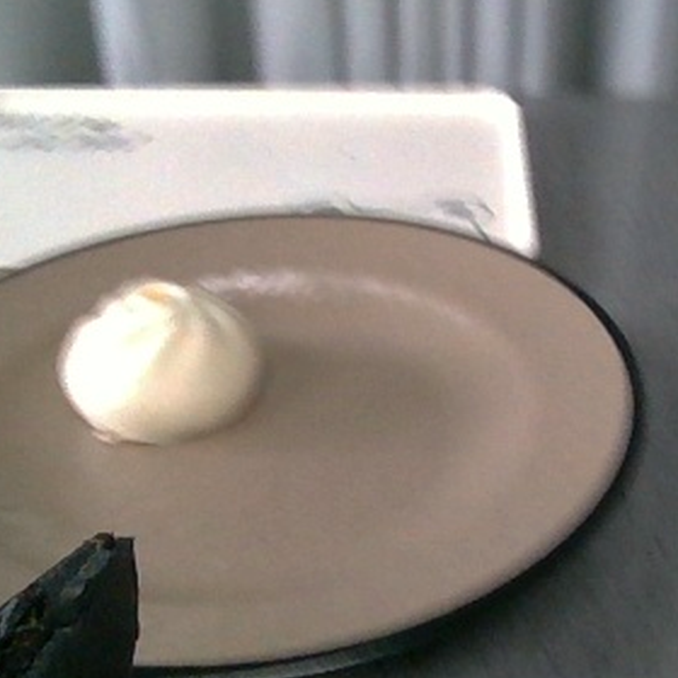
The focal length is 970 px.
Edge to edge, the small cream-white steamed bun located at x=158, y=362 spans 56 millimetres.
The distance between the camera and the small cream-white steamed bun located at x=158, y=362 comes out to 274 millimetres.
